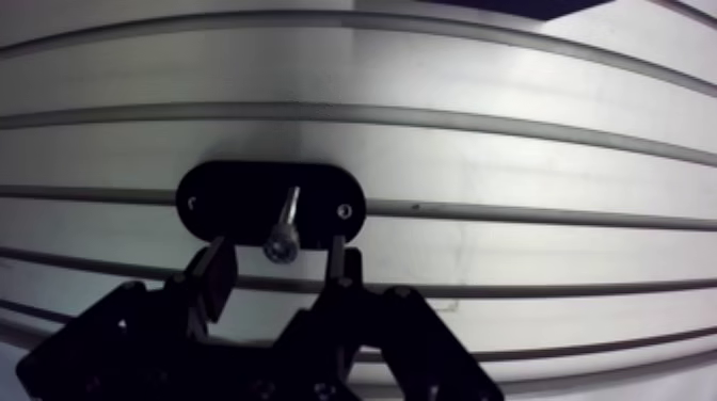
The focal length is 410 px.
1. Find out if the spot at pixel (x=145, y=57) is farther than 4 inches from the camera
Yes.
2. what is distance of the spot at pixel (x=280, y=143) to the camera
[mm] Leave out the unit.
212
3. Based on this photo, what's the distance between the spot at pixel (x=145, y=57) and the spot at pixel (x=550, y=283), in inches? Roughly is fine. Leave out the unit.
11
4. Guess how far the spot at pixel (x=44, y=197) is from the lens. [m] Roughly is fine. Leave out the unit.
0.22
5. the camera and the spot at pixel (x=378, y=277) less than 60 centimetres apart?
Yes.
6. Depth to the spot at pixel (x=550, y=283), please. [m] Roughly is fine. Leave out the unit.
0.24
